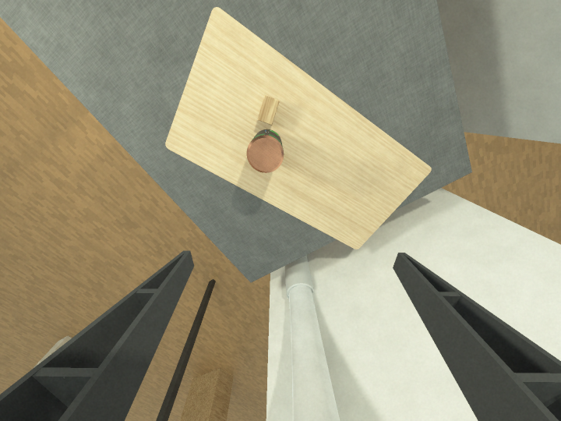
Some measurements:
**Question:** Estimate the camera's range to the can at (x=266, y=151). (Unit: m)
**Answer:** 0.360

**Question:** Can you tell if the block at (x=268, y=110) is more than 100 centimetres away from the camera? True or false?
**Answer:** False

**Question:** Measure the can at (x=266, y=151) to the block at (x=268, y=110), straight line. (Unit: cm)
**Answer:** 11.5

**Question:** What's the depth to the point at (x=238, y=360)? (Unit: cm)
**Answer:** 219.6

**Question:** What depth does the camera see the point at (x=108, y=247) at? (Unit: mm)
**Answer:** 1522

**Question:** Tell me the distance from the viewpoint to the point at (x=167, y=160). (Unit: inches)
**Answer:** 19.0

